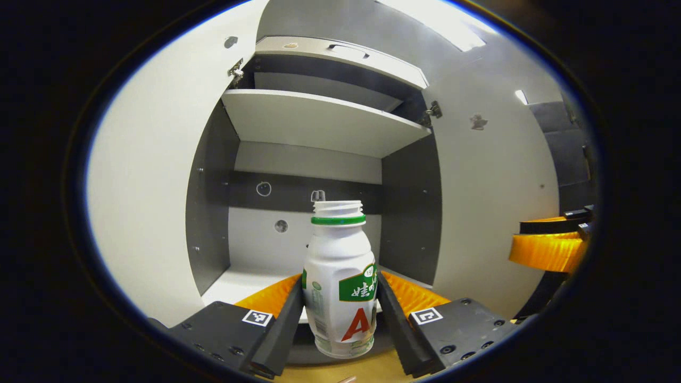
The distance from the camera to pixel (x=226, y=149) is 0.345m.
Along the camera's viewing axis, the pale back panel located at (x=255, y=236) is 0.437m out.
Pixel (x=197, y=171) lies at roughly 0.213m from the camera.
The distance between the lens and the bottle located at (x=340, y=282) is 0.095m.
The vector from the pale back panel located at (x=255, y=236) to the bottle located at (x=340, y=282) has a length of 0.427m.
